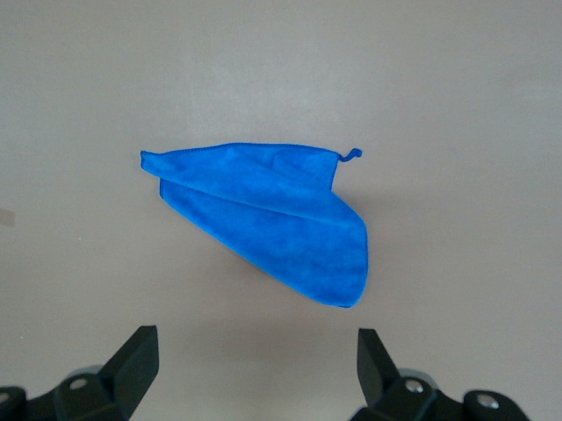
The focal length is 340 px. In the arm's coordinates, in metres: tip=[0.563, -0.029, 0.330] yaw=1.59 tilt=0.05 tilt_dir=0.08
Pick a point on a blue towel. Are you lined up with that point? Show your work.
Blue towel: pixel (262, 197)
Where the gripper would land: (272, 214)
Gap right in the image ≈ -0.015 m
Gap up in the image ≈ 0.025 m
Image right, in the arm's axes = (cos(yaw), sin(yaw)) = (cos(1.59), sin(1.59)) = (-0.019, 1.000)
Image up, in the arm's axes = (-sin(yaw), cos(yaw)) = (-1.000, -0.019)
Move = gap right × image right + gap up × image up = -0.015 × (-0.019, 1.000) + 0.025 × (-1.000, -0.019) = (-0.025, -0.015) m
Goal = tip + move = (0.563, -0.029) + (-0.025, -0.015) = (0.538, -0.044) m
Distance to move = √((-0.025)² + (-0.015)²) = 0.029 m
Lined up (within 0.02 m)? 0.029 ≥ 0.02, so no
